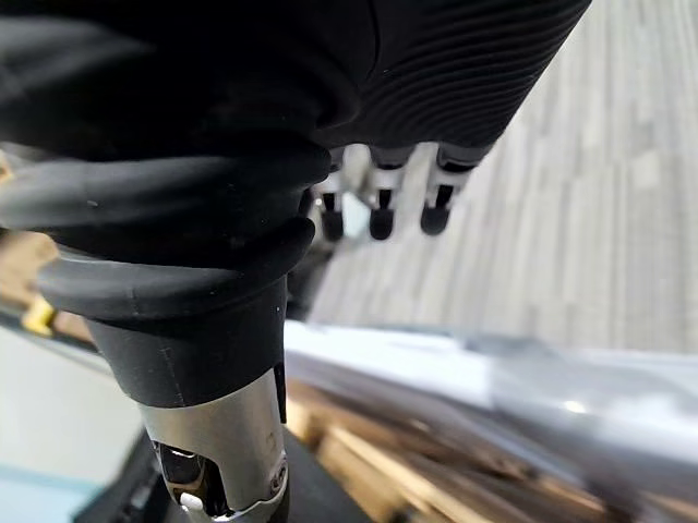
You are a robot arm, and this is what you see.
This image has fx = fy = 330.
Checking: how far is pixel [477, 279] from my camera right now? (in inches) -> About 31.4in from the camera.
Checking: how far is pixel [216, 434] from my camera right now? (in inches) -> About 3.2in from the camera.
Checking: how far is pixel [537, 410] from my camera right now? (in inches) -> About 4.2in from the camera.
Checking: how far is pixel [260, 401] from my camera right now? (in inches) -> About 3.3in from the camera.
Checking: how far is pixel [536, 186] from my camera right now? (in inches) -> About 30.6in from the camera.
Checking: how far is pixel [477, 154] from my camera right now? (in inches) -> About 4.3in from the camera.
